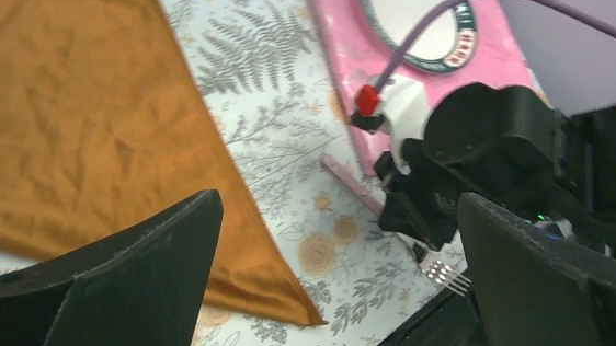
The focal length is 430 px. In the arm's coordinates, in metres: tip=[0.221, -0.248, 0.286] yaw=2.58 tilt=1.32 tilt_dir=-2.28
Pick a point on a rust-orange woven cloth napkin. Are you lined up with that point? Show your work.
Rust-orange woven cloth napkin: pixel (111, 138)
Where the gripper would land, going straight down: (181, 277)
Offset right in the image ≈ -0.075 m
Offset up in the image ≈ 0.109 m
Image right, in the arm's axes = (cos(yaw), sin(yaw)) = (cos(2.58), sin(2.58)) = (-0.846, 0.533)
Image up, in the arm's axes = (-sin(yaw), cos(yaw)) = (-0.533, -0.846)
Move = offset right * image right + offset up * image up = -0.075 * (-0.846, 0.533) + 0.109 * (-0.533, -0.846) = (0.005, -0.132) m
New position = tip + move = (0.221, -0.248) + (0.005, -0.132) = (0.226, -0.380) m
Length of the move = sqrt(0.005^2 + (-0.132)^2) = 0.132 m
Lined up (within 0.02 m)? 0.132 >= 0.02, so no
